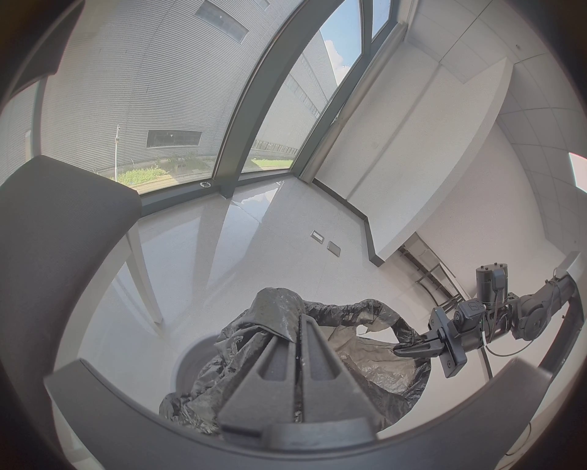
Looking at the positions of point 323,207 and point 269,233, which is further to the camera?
point 323,207

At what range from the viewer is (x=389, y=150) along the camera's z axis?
186.0cm

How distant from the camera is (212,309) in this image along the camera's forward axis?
0.494 m

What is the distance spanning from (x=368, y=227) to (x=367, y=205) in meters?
0.461

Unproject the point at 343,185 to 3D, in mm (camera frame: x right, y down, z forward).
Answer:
(779, -790, 2334)

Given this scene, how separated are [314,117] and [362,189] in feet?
4.102

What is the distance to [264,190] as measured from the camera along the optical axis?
54.47 inches

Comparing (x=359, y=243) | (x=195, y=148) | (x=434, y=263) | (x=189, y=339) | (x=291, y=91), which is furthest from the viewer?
(x=434, y=263)

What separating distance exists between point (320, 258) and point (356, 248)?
1.986 ft

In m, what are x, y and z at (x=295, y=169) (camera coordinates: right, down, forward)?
(0.020, -0.959, 2.192)

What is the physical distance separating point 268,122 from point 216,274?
1.156 meters

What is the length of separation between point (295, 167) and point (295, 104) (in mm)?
1026

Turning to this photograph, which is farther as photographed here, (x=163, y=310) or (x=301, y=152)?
(x=301, y=152)

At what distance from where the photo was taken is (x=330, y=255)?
1.151m

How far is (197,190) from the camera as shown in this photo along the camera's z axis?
0.814 meters

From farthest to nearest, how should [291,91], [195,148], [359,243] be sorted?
[359,243] → [291,91] → [195,148]

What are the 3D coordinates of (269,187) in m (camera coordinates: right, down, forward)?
(-0.239, -0.471, 1.486)

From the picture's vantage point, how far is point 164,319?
0.375 metres

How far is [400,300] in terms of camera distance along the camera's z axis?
1.215 m

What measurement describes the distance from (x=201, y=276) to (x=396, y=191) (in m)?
2.275

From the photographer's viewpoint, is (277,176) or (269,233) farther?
(277,176)

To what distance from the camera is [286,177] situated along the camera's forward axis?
1.985 metres

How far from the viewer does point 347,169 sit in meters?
2.215
